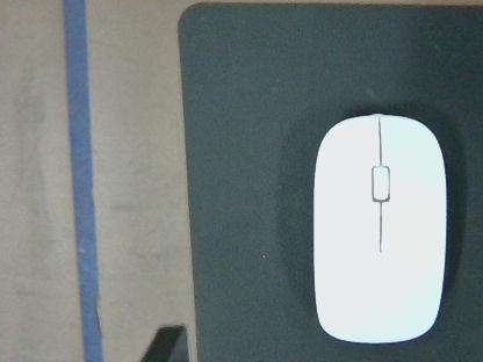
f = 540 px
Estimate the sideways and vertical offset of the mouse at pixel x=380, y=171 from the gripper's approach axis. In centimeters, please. It's 1.8 cm to the right and 3.9 cm up.
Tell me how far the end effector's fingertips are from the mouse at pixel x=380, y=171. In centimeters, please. The gap is 8.3 cm.
